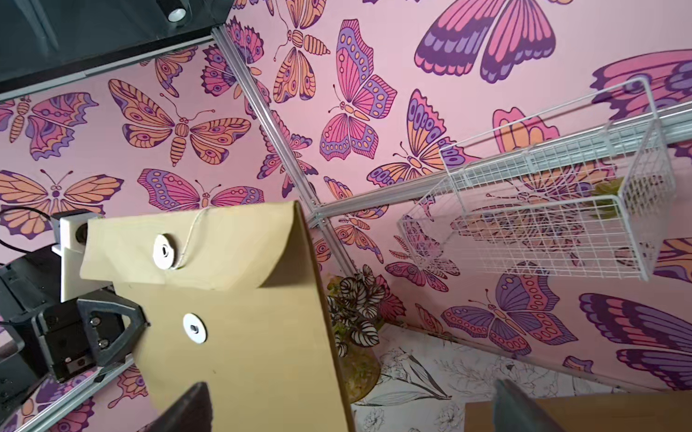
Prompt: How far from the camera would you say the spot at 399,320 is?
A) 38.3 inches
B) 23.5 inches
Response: A)

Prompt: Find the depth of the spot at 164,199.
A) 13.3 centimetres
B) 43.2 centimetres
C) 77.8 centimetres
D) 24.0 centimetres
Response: C)

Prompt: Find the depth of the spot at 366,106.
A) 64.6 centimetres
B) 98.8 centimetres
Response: A)

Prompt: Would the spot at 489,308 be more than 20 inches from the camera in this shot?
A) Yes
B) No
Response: A)

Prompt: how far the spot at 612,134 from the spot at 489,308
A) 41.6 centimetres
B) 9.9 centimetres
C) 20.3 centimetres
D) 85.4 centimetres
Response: A)

